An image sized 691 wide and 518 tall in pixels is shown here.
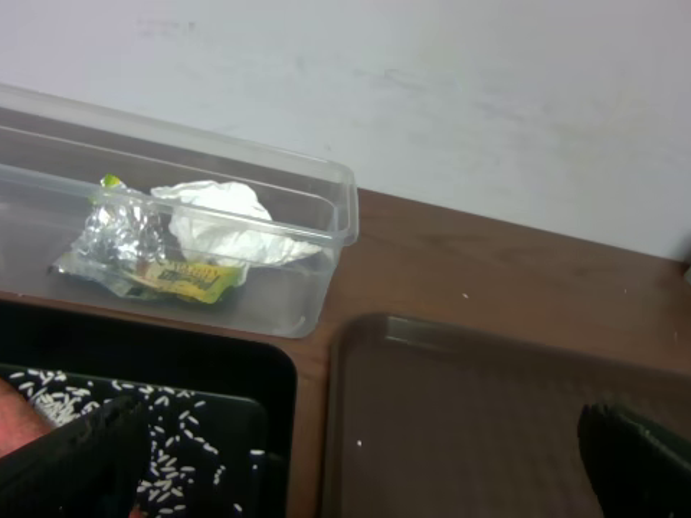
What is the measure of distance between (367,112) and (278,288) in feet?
1.080

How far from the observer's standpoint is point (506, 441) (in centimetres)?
31.0

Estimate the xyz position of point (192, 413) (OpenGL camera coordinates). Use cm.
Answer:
(-8.8, -9.0, -27.3)

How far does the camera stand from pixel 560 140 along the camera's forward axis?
0.600 meters

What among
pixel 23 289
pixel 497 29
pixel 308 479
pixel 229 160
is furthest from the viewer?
pixel 497 29

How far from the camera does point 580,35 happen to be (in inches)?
21.02

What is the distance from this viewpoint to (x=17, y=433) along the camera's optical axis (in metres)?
0.214

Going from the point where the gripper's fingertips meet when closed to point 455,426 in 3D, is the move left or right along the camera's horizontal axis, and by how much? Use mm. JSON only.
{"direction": "right", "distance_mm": 71}

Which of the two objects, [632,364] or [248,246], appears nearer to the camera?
[248,246]

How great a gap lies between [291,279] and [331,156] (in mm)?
319

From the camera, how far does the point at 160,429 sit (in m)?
0.260

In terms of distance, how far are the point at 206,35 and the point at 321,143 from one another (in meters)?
0.178

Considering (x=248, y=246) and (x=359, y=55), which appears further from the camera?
(x=359, y=55)

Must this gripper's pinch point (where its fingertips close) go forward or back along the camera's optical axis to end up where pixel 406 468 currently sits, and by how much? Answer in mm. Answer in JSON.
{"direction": "forward", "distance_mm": 180}

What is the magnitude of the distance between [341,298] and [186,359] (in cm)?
15.6

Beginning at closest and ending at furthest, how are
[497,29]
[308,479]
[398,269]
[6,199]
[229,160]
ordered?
[308,479], [6,199], [229,160], [398,269], [497,29]

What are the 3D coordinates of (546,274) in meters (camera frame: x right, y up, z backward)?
(0.234, -0.018, -0.535)

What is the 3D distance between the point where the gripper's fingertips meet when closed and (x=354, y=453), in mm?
198

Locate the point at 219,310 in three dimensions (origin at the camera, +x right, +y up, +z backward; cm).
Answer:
(-9.0, -3.7, -34.0)

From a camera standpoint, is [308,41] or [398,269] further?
[308,41]

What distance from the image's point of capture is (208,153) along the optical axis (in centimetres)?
39.2

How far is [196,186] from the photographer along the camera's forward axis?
0.377 meters

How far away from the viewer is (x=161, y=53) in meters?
0.543

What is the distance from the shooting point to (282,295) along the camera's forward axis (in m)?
0.334

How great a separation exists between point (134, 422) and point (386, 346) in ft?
0.923

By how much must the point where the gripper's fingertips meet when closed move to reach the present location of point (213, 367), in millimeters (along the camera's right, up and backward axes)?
(-82, -31, -188)

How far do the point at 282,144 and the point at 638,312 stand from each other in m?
0.466
